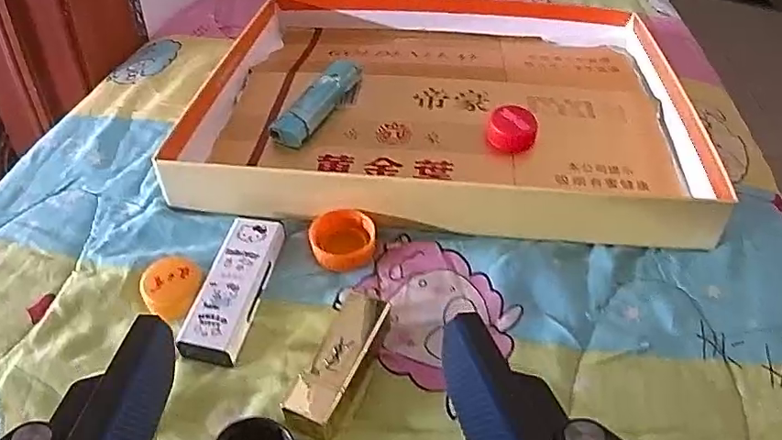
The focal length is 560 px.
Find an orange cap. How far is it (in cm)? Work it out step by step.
Location: (341, 235)
Opposite edges: (309, 241), (375, 241)
Span in the image = 375 - 309 = 66 px
Actual span ≈ 3.2 cm
Depth = focal length × actual span / span in the image = 560 × 3.2 / 66 = 27.2 cm
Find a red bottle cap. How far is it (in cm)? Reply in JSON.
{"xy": [513, 127], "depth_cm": 30.5}
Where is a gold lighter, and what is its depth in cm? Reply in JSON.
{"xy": [325, 388], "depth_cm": 19.3}
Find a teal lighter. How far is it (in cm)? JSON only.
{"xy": [320, 98], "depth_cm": 34.4}
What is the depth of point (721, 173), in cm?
23.3
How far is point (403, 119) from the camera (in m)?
0.338
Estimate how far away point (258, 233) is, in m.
0.268
